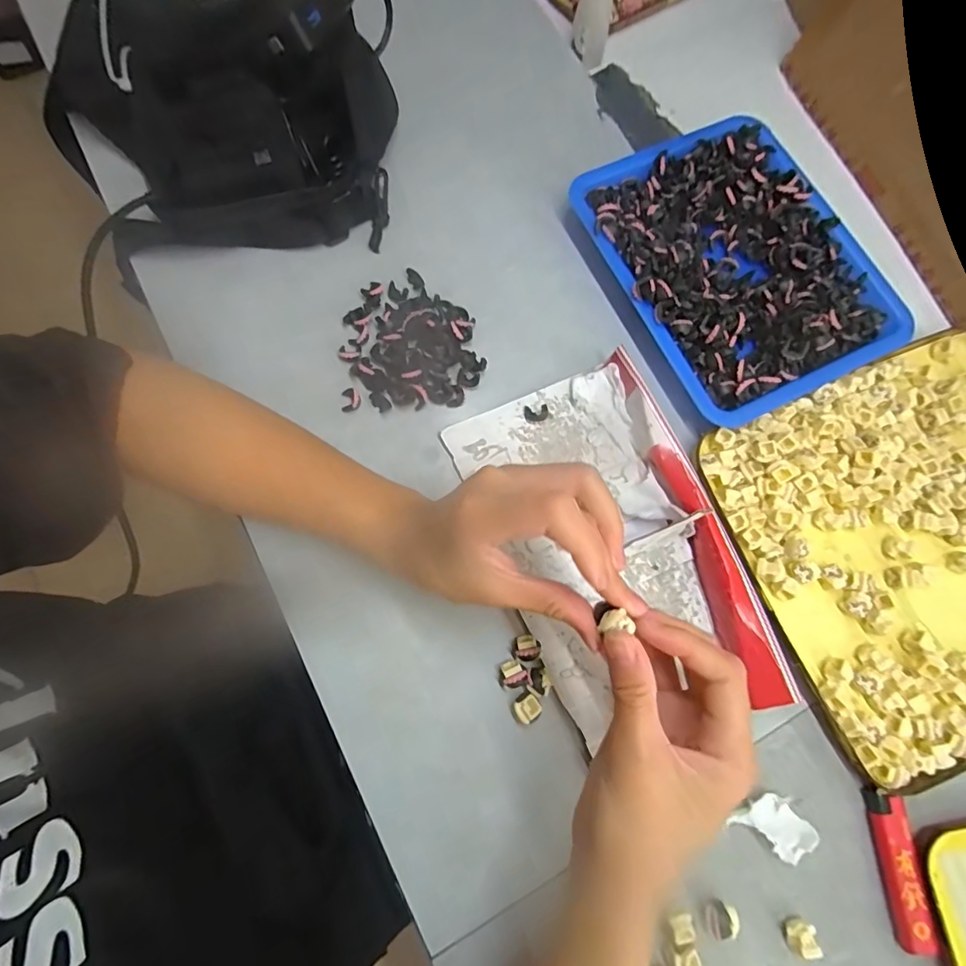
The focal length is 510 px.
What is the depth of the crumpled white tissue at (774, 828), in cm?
28.9
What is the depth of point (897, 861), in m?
0.283
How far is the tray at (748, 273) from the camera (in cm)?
36.9
